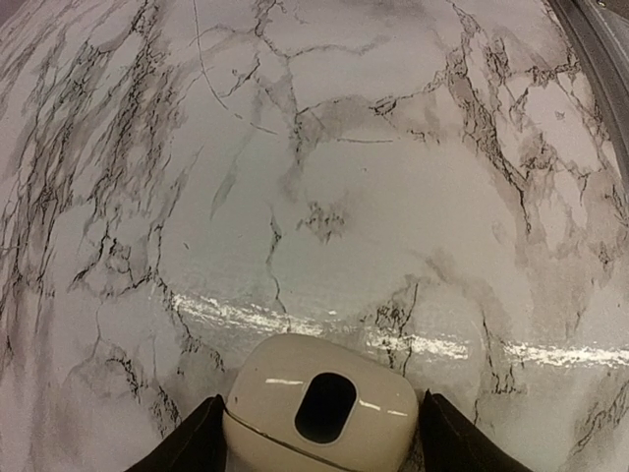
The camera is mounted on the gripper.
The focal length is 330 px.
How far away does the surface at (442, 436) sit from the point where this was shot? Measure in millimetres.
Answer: 76 millimetres
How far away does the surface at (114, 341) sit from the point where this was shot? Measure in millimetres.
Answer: 109 millimetres
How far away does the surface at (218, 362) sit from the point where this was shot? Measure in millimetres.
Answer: 105 millimetres
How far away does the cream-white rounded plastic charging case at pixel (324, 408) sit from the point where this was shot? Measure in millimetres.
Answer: 77 millimetres
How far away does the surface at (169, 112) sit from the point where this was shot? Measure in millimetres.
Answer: 144 millimetres
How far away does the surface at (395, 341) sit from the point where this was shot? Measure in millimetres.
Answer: 104 millimetres
